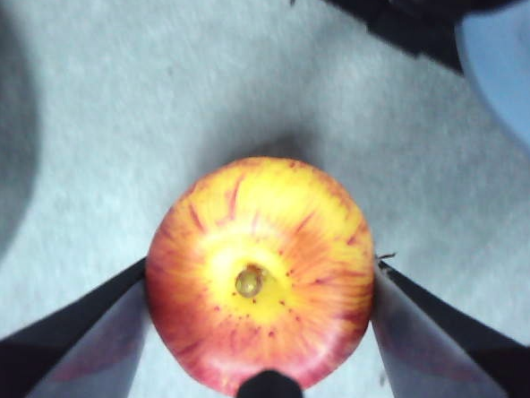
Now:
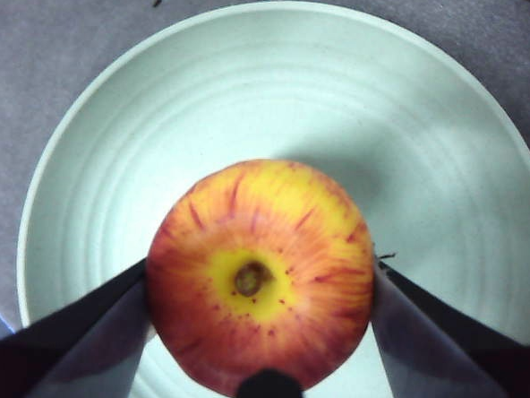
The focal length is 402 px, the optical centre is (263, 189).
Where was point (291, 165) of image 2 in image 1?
moved
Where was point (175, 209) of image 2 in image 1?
moved
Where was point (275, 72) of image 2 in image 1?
out of view
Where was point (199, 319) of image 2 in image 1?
moved
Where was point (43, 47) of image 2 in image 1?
out of view
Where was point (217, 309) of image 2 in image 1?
moved
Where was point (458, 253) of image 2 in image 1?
out of view
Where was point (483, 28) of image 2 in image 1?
out of view
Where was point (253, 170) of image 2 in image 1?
moved
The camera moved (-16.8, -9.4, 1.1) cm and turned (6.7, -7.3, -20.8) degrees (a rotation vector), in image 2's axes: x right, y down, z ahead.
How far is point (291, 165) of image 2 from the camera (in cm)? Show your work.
Match in image 1: it moved, so can't triangulate
Estimated depth ≈ 11.5 cm
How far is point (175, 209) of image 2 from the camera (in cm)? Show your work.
Match in image 1: it moved, so can't triangulate
Estimated depth ≈ 11.3 cm
